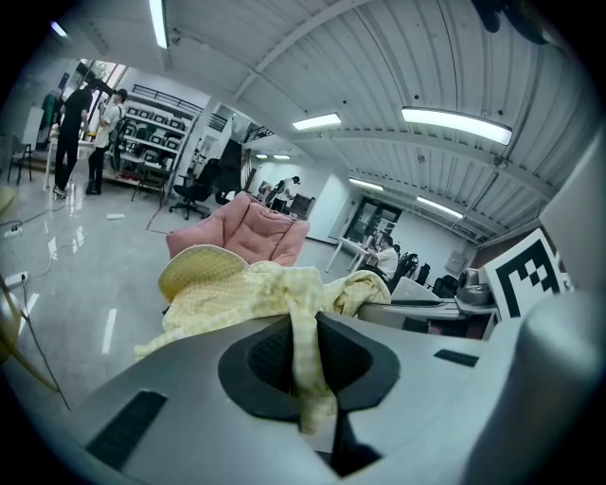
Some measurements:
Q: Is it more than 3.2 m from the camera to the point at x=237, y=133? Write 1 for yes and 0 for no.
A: 1
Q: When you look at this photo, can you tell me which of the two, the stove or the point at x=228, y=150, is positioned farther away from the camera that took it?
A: Not in frame
